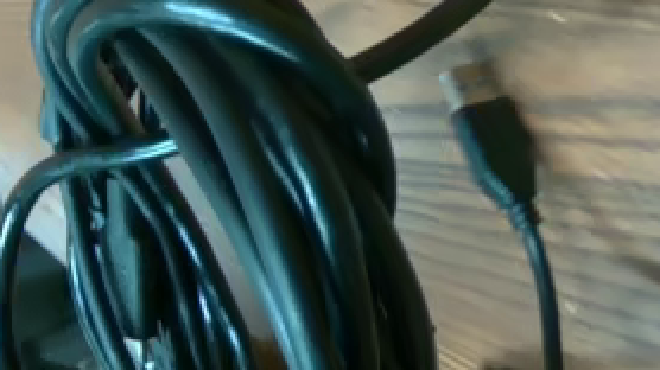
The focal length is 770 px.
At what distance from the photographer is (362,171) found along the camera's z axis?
0.09 metres

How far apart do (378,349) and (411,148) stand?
0.17m

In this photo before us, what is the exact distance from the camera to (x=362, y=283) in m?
0.08

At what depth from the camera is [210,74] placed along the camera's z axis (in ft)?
0.29

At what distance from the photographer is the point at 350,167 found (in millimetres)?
91

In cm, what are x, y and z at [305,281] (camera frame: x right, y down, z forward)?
(-0.2, 1.0, 7.9)

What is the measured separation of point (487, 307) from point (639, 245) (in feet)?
0.22

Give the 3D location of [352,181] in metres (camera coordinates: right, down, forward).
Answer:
(0.003, 0.000, 0.091)

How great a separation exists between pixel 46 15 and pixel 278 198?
2.03 inches

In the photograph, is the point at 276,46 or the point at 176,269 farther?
the point at 176,269

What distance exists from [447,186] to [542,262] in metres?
0.04

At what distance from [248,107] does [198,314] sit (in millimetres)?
63

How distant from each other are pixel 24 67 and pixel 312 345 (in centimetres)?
55.3

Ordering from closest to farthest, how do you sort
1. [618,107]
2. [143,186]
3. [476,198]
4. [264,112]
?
[264,112], [143,186], [618,107], [476,198]

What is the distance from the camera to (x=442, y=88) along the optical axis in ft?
0.75

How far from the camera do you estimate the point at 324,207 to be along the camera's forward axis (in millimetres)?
82

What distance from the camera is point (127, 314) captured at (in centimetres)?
14.5

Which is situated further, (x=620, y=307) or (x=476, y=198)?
(x=476, y=198)

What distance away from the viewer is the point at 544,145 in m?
0.20

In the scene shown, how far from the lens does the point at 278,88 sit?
87 millimetres

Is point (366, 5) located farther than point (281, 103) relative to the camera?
Yes

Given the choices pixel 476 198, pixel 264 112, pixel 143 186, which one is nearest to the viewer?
pixel 264 112

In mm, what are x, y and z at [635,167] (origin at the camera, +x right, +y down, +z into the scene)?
(74, -4, 185)
